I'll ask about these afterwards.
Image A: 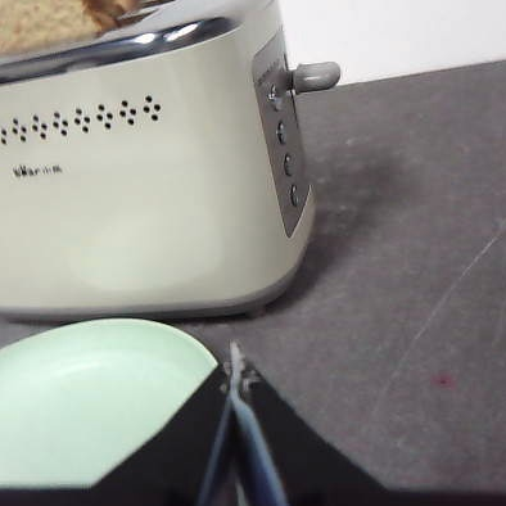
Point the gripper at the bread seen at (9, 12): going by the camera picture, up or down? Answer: Nudge it up.
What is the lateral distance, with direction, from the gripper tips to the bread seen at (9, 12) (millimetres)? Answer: Around 127mm to the left.
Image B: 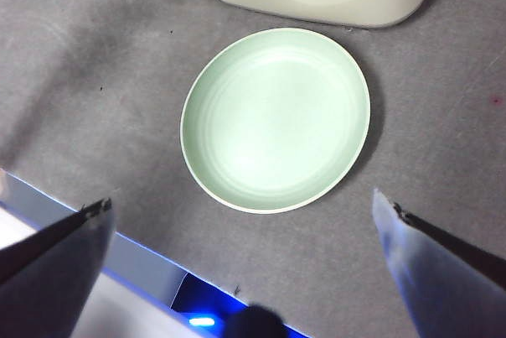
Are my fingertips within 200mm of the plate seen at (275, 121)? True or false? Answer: false
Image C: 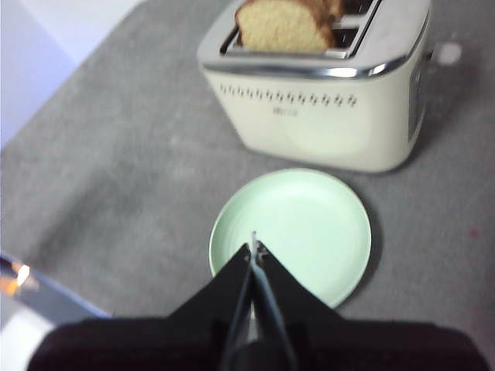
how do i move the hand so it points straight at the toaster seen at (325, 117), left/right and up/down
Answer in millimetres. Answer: Move 78mm to the right and 4mm up.
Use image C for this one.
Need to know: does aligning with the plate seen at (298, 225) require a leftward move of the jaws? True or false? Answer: false
